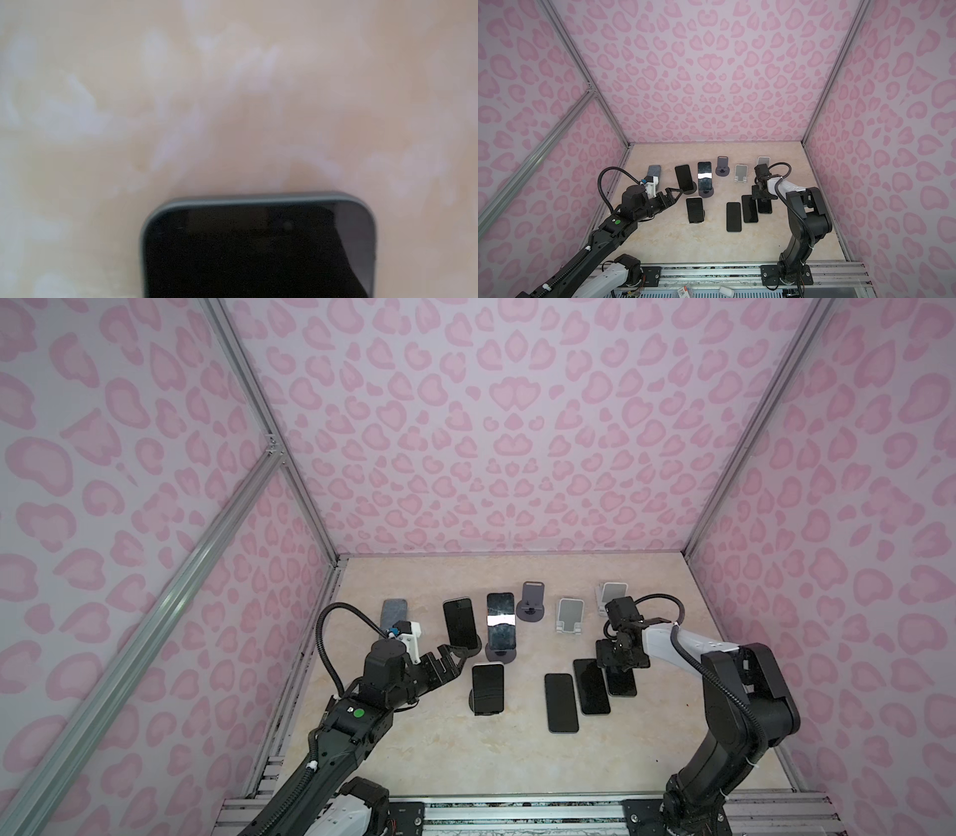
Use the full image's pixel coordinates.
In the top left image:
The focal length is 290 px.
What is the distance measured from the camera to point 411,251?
3.47 inches

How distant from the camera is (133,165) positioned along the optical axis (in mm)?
85

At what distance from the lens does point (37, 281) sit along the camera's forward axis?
0.281 feet

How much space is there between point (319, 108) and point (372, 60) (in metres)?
0.020

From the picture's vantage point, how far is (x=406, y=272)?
0.089 metres

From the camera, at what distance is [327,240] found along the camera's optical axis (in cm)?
7.7

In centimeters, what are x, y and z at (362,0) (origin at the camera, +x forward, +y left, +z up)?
(8.4, -3.6, 4.0)

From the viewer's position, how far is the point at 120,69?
8.4 cm

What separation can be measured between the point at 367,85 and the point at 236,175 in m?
0.047

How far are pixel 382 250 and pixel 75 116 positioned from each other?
3.94 inches

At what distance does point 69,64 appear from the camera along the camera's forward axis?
3.27 inches

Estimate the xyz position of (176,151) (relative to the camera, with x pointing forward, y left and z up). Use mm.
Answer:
(85, 18, -1)

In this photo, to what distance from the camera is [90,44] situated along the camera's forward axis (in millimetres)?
83

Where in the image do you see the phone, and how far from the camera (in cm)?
[258,262], 7.7 cm

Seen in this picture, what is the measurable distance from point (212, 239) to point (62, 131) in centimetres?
5.0
